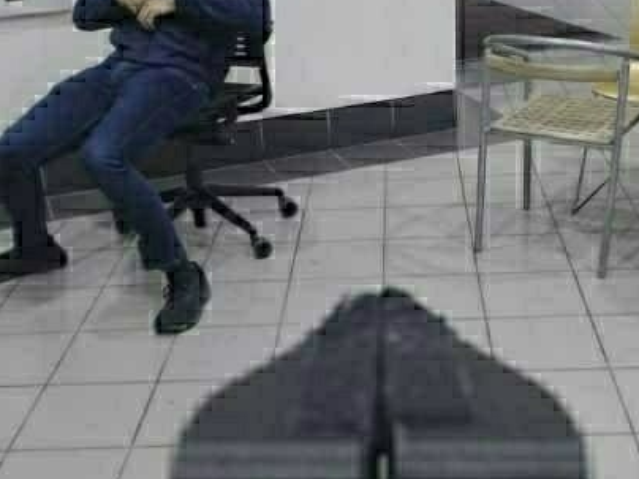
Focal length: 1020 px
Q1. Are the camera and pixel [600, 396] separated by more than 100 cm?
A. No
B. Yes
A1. B. Yes

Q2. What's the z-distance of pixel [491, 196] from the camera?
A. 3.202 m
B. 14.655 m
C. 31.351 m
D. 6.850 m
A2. A. 3.202 m

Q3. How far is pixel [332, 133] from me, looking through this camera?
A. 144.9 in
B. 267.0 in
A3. A. 144.9 in

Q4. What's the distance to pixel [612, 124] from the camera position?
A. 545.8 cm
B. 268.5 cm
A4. B. 268.5 cm

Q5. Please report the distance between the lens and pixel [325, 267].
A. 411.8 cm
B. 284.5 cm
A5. B. 284.5 cm

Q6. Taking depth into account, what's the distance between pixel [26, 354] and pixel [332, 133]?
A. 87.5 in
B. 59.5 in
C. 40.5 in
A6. B. 59.5 in

